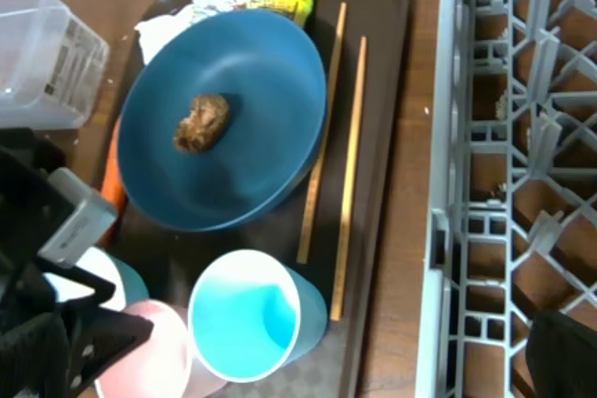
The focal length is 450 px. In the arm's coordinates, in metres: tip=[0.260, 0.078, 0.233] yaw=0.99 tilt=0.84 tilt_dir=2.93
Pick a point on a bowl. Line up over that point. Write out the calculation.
Bowl: pixel (243, 55)
Where the gripper would land: (434, 346)
Offset right in the image ≈ -0.147 m
Offset up in the image ≈ 0.255 m
Image right, in the arm's axes = (cos(yaw), sin(yaw)) = (cos(0.99), sin(0.99)) = (0.549, 0.836)
Image up, in the arm's axes = (-sin(yaw), cos(yaw)) = (-0.836, 0.549)
Move = offset right * image right + offset up * image up = -0.147 * (0.549, 0.836) + 0.255 * (-0.836, 0.549) = (-0.294, 0.017) m
Goal = tip + move = (0.260, 0.078) + (-0.294, 0.017) = (-0.034, 0.095) m
Distance to move = sqrt((-0.294)^2 + 0.017^2) = 0.294 m
Lined up before moving (within 0.02 m)? 0.294 >= 0.02, so no
